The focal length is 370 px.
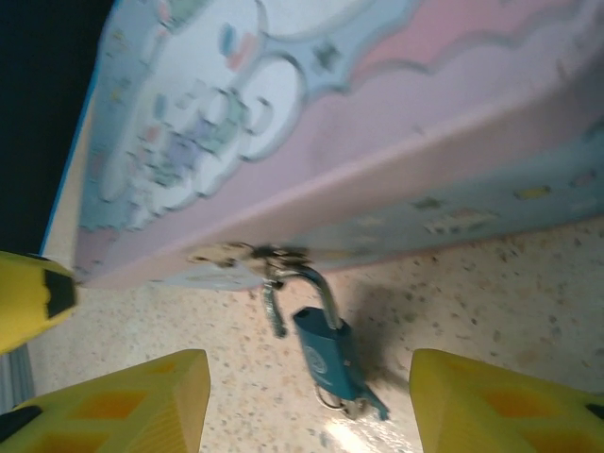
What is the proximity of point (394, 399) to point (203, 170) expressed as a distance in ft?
0.310

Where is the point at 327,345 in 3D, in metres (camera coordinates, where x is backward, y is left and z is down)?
(-0.115, -0.007, 0.036)

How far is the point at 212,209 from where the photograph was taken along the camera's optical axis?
7.9cm

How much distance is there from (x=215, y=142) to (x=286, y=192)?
1.11 inches

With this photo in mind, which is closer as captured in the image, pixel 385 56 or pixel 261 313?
pixel 385 56

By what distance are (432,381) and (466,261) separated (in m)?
0.047

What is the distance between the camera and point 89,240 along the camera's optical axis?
13.5 cm

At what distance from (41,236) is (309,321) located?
0.629m

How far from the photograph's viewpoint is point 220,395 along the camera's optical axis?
0.604ft

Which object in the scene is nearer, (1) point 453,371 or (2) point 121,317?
(1) point 453,371

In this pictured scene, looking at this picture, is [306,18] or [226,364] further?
[226,364]

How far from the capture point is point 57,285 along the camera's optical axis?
0.174m

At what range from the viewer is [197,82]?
93 millimetres

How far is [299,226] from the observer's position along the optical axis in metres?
0.078

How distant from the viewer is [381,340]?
0.420 ft

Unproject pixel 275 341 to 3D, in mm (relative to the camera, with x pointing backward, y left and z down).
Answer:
(-164, 13, 49)

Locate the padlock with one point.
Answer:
[326, 359]

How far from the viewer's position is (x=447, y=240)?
105mm
